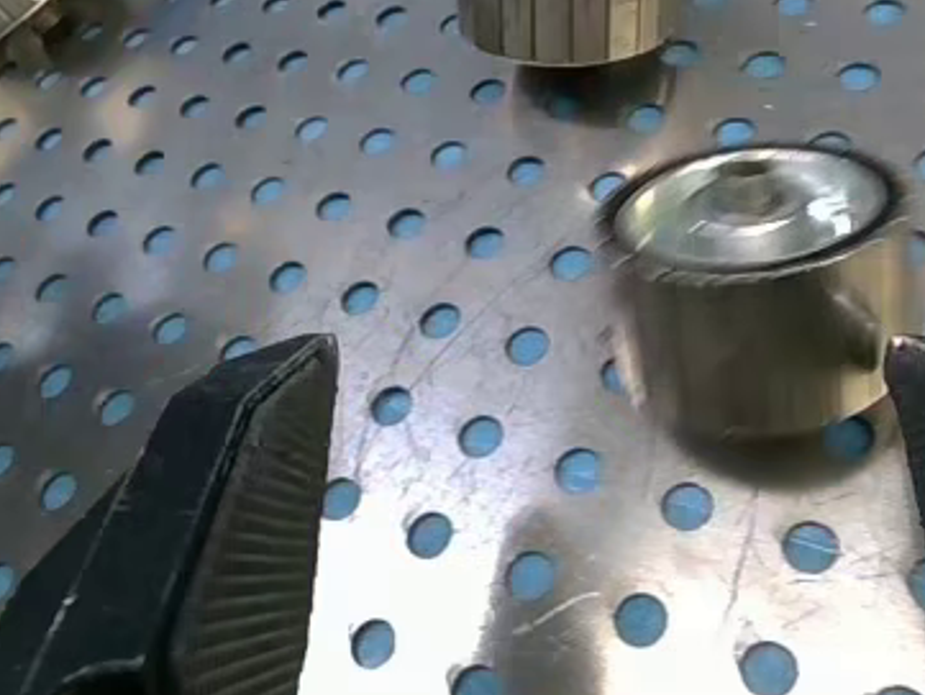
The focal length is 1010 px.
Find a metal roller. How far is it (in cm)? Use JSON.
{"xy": [759, 293], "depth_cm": 11.5}
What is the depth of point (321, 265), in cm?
17.0
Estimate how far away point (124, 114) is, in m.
0.212
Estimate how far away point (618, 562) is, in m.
0.126
